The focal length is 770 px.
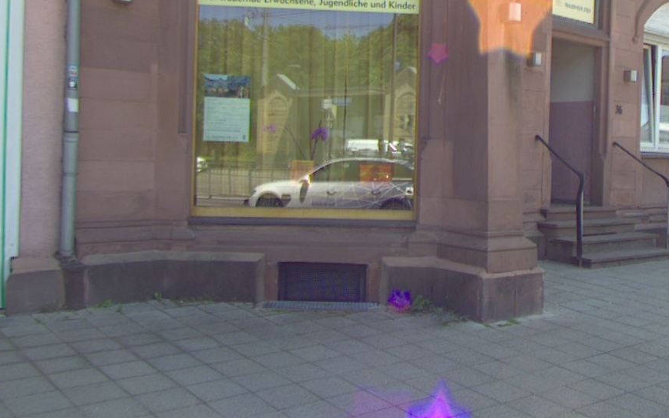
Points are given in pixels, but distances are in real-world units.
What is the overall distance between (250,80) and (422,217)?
2.05 m

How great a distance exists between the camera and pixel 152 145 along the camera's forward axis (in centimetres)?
694

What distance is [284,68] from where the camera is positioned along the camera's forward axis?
756 centimetres

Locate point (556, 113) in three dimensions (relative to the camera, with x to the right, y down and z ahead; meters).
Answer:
(3.43, -1.41, 11.49)

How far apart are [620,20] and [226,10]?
6.13 meters

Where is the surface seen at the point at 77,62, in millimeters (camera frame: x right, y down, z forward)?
(-2075, -1152, 6429)

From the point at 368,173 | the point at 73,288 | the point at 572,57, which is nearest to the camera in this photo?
the point at 73,288

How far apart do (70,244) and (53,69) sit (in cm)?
137

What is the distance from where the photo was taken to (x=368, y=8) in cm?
716

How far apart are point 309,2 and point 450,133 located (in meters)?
1.78

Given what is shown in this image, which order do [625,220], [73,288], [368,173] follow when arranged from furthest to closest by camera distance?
[625,220]
[368,173]
[73,288]

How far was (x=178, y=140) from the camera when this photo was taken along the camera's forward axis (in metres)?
6.96

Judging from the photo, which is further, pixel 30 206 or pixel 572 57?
pixel 572 57

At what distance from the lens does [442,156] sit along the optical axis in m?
6.94

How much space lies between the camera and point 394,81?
761 centimetres

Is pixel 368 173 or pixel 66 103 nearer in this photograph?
pixel 66 103

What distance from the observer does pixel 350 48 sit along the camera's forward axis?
7585 millimetres

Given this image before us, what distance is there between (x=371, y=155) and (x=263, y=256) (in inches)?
60.9

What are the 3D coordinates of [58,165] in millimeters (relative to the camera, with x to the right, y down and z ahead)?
(-2233, -347, 6494)

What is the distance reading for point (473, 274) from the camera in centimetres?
645

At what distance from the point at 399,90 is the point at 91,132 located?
2851mm

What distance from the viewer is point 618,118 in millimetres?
10873

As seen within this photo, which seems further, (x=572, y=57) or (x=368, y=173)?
(x=572, y=57)
